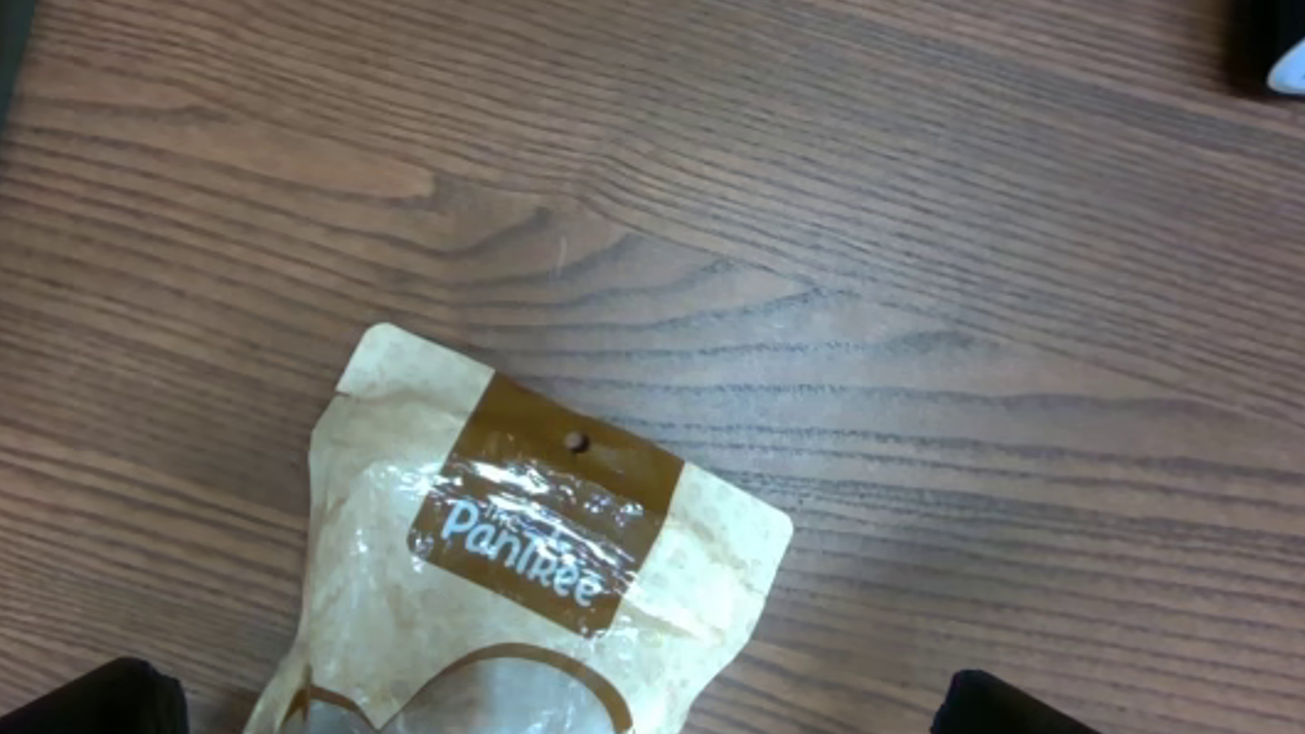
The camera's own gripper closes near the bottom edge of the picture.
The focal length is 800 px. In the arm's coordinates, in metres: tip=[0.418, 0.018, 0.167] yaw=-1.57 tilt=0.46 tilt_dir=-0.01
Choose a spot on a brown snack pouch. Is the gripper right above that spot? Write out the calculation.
Brown snack pouch: pixel (542, 565)
Spot straight below the gripper: (544, 535)
Offset right in the image: about 0.000 m
Offset up in the image: about -0.009 m
Image right, in the arm's axes = (cos(yaw), sin(yaw)) = (cos(-1.57), sin(-1.57)) = (0.001, -1.000)
Image up, in the arm's axes = (-sin(yaw), cos(yaw)) = (1.000, 0.001)
Move = offset right * image right + offset up * image up = 0.000 * (0.001, -1.000) + (-0.009) * (1.000, 0.001) = (-0.009, 0.000) m
Goal = tip + move = (0.418, 0.018) + (-0.009, 0.000) = (0.409, 0.018) m
Length of the move = sqrt((-0.009)^2 + 0.000^2) = 0.009 m
Lined up (within 0.02 m)? 0.009 < 0.02, so yes
